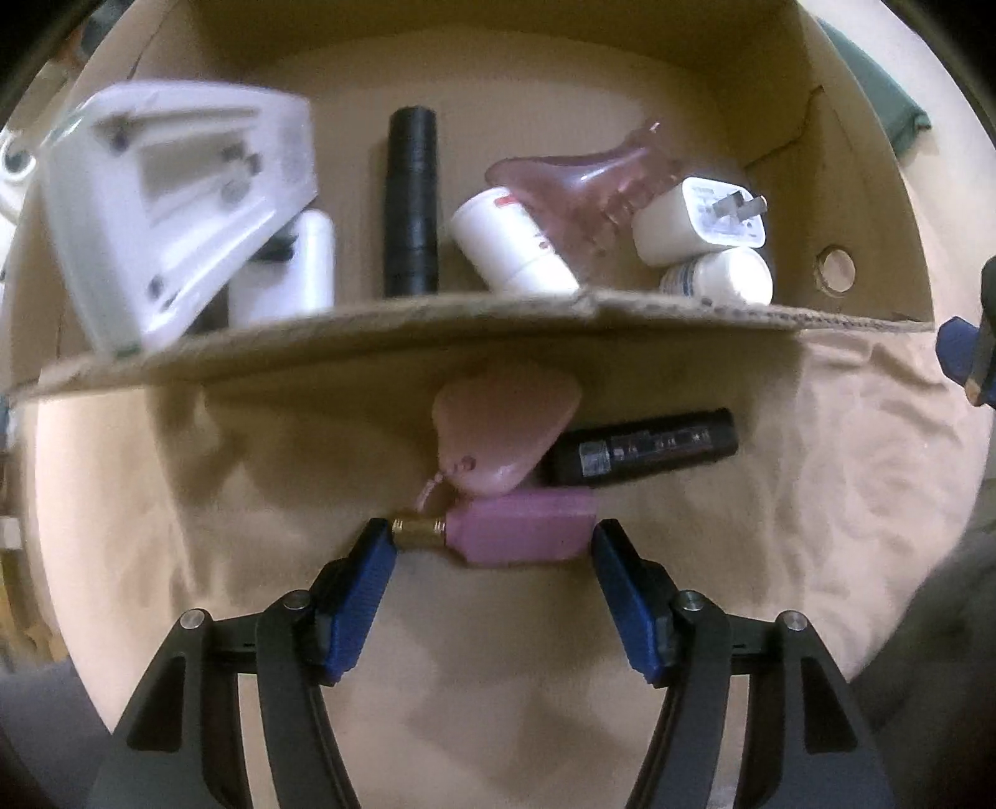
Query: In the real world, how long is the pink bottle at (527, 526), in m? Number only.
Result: 0.062
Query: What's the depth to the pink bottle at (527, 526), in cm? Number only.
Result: 11.0
